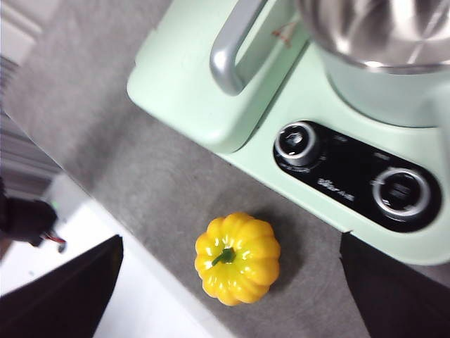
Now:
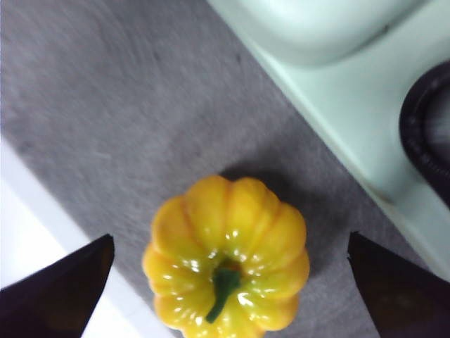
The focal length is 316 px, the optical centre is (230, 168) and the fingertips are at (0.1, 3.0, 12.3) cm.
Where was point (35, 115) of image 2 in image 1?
[149, 223]
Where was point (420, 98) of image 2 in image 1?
[279, 138]
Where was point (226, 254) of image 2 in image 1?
[224, 243]
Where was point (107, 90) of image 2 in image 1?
[177, 200]
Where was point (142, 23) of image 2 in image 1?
[187, 166]
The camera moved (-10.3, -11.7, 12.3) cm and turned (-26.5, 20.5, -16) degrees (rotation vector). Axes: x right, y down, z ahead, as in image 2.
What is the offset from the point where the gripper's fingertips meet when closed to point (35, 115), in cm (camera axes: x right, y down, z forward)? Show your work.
In image 1: (149, 223)
Lens distortion: small
Without the rotation = (149, 223) rotated by (26.5, -20.5, 16) degrees = (8, 20)
Disparity in y = 20 − 115 = -95 px
Pixels from centre = 20 − 168 = -148 px
Depth = (focal length × move down − pixels from centre × move ahead) ÷ disparity = (316 × (-11.7) − (-148) × 12.3) ÷ (-95) = (-3697.2 − (-1820.4)) ÷ (-95) = -1876.8 ÷ (-95) = 19.8 cm
Right of the camera = (x − centre x) × depth ÷ focal length = (35 − 230) × 19.8 ÷ 316 = -12.2 cm
Down from the camera = (y − centre y) × depth ÷ focal length = (115 − 168) × 19.8 ÷ 316 = -3.3 cm
From the fingertips = (right, down, depth) − fingertips = (-12.2, -3.3, 19.8) − (0.1, 3.0, 12.3) = (-12.3, -6.3, 7.5) cm
Between the fingers? no
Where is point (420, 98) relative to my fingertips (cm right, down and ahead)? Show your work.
In image 1: (279, 138)
Lens distortion: small
Without the rotation = (279, 138) rotated by (26.5, -20.5, 16) degrees = (194, -28)
Disparity in x = 194 − 420 = -226 px
Pixels from centre = 194 − 230 = -36 px
Depth = (focal length × move right − pixels from centre × move ahead) ÷ disparity = (316 × (-10.3) − (-36) × 12.3) ÷ (-226) = (-3254.8 − (-442.8)) ÷ (-226) = -2812 ÷ (-226) = 12.4 cm
Right of the camera = (x − centre x) × depth ÷ focal length = (420 − 230) × 12.4 ÷ 316 = 7.5 cm
Down from the camera = (y − centre y) × depth ÷ focal length = (98 − 168) × 12.4 ÷ 316 = -2.7 cm
From the fingertips = (right, down, depth) − fingertips = (7.5, -2.7, 12.4) − (0.1, 3.0, 12.3) = (7.4, -5.7, 0.1) cm
Between the fingers? no
